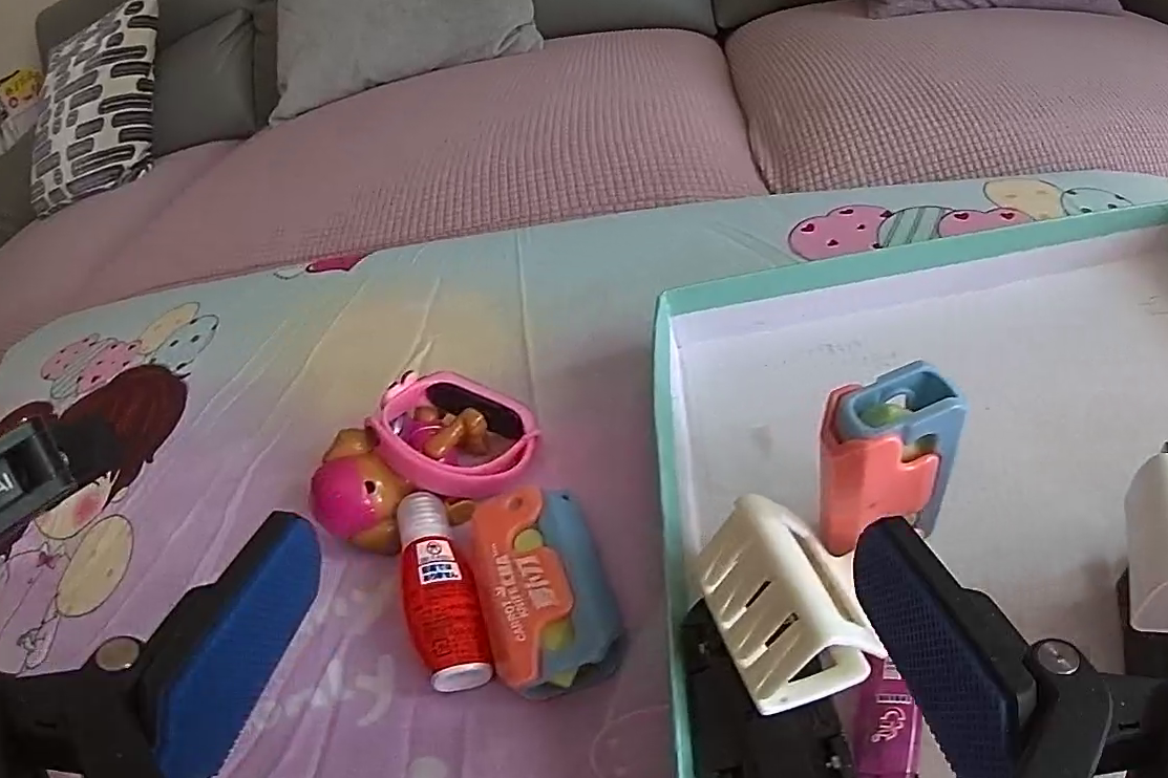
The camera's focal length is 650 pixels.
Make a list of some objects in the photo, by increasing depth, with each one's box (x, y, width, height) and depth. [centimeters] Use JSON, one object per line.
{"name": "white plastic holder", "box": [693, 494, 195, 221], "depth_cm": 13.5}
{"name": "orange and blue toy", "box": [819, 362, 148, 193], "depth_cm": 14.1}
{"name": "red glue bottle", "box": [396, 492, 97, 200], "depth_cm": 19.4}

